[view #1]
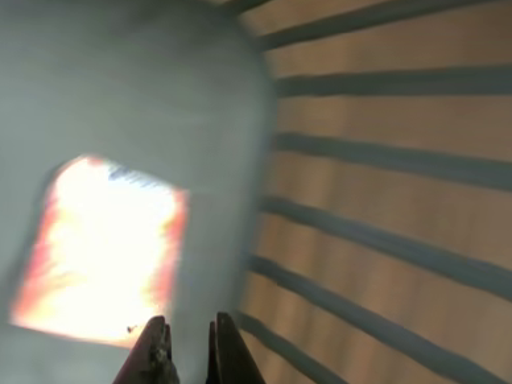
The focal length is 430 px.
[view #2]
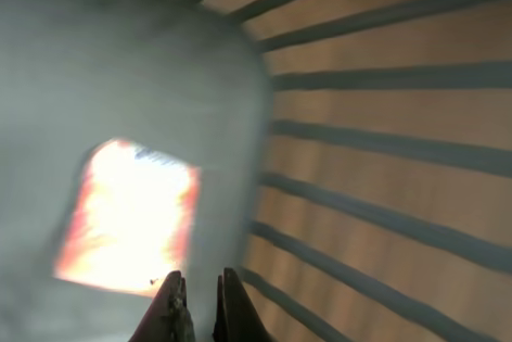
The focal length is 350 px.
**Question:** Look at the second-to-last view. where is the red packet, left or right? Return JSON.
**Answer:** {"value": "left"}

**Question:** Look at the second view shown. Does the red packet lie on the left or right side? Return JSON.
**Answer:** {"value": "left"}

